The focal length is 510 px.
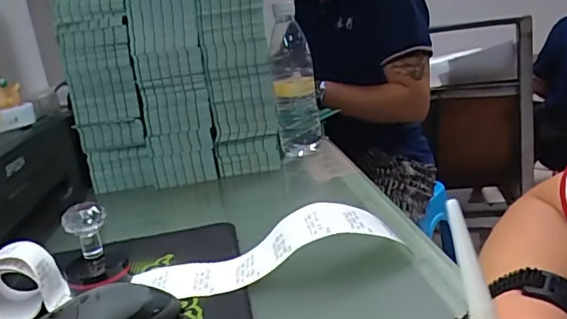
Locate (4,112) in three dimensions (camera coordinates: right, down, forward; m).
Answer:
(-0.317, -0.054, 0.587)

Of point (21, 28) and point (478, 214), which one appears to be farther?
point (21, 28)

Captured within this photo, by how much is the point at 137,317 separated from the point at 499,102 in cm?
140.1

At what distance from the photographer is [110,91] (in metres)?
0.71

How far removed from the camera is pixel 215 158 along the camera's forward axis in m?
0.71

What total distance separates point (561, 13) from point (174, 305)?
5.998 ft

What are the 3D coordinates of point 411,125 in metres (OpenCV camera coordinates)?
(0.298, -0.078, 1.178)

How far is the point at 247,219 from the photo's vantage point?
741 millimetres

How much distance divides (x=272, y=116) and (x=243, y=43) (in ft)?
0.35

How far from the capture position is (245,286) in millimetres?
419

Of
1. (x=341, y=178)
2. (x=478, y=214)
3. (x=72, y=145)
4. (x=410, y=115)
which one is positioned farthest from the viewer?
(x=478, y=214)

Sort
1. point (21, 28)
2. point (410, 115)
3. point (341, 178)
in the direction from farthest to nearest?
point (21, 28), point (410, 115), point (341, 178)

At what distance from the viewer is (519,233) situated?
0.34m

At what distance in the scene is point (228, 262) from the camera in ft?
1.52

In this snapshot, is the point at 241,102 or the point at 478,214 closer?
the point at 241,102

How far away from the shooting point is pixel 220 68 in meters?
0.70

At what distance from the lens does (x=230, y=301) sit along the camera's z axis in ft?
1.33

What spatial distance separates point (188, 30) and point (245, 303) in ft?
1.36

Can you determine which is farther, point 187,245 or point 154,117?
point 154,117

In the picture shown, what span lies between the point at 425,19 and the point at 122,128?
0.93m

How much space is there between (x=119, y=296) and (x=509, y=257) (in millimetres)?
274

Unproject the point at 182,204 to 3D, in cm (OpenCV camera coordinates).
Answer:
(-14.4, 6.5, 72.9)

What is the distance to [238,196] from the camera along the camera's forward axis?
72.7 centimetres
